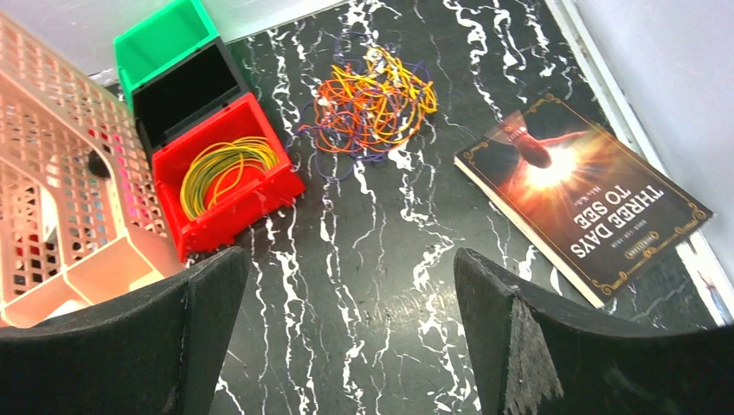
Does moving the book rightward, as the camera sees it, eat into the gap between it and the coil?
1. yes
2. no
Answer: 2. no
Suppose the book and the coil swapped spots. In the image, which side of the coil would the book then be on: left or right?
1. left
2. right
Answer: 1. left
